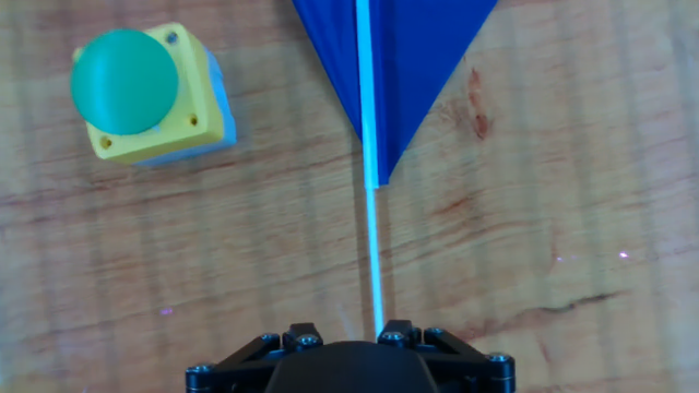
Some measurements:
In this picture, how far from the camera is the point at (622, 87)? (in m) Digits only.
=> 0.354
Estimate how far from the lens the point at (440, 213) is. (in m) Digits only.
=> 0.358
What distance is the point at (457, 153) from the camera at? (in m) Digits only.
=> 0.357
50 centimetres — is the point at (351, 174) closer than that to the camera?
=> Yes.
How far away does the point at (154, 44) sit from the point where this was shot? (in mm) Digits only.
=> 280
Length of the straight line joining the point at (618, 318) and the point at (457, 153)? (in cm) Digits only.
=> 16.5
